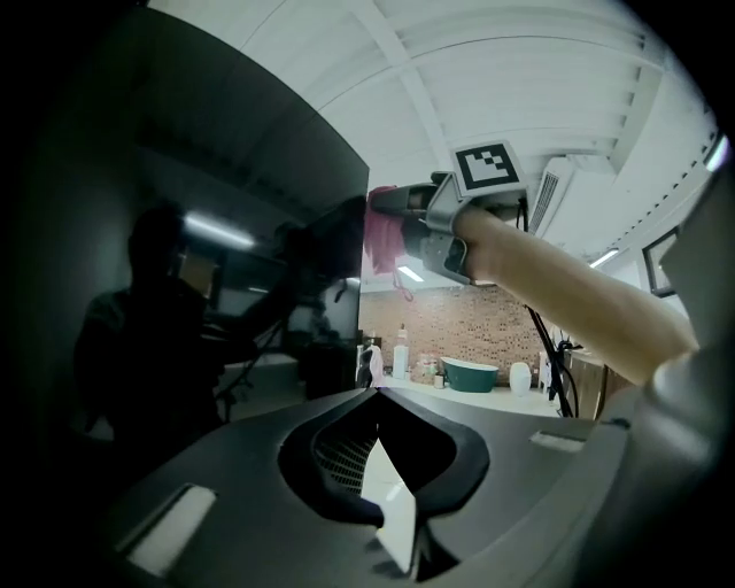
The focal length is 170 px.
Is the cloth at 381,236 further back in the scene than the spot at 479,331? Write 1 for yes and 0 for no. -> 0
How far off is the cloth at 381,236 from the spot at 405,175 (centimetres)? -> 177.7 cm.
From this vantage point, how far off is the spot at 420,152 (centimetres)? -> 124.7 cm.
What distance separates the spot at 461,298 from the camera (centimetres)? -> 398.6 cm.
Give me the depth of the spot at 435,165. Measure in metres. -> 1.373 m.
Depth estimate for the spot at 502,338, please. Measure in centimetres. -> 329.6 cm.
